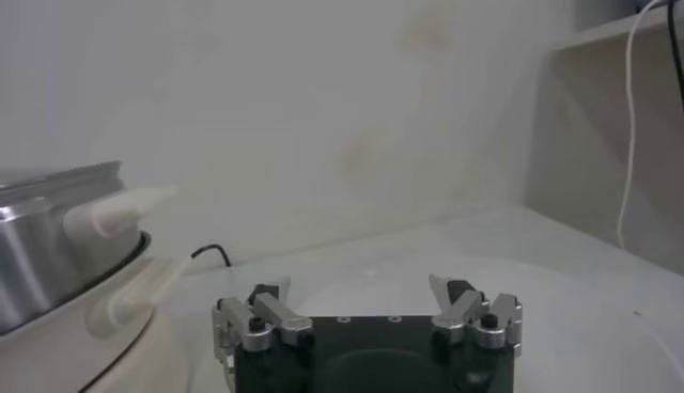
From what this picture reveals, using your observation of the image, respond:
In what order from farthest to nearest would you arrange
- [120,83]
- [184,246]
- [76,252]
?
1. [184,246]
2. [120,83]
3. [76,252]

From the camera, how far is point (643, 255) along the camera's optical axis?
67.3 cm

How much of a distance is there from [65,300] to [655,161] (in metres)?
0.84

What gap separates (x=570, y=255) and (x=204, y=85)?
0.55m

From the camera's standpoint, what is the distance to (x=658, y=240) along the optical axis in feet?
2.16

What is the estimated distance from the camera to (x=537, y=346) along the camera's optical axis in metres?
0.29

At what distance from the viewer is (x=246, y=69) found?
53.3cm

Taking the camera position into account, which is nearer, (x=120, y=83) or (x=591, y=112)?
(x=120, y=83)

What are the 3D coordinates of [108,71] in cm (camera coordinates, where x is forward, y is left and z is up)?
(51.3, 34.8, 19.4)

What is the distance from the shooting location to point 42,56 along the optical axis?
502mm

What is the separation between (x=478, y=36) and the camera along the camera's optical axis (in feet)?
1.82

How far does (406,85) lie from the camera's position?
564 millimetres

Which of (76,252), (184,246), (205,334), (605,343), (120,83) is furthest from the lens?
(184,246)

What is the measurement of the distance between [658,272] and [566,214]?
1.043ft

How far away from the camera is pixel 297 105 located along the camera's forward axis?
55.5 cm

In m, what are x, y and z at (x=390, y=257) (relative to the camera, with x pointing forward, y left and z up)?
(0.519, -0.067, -0.081)

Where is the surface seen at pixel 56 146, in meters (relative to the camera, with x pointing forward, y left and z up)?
(0.534, 0.443, 0.086)

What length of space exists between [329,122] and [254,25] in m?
0.18

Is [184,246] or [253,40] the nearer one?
[253,40]

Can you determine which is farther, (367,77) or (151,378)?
(367,77)

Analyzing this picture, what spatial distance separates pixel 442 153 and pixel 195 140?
0.41 m

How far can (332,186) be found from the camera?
59.8cm

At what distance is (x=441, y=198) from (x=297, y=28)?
0.36m
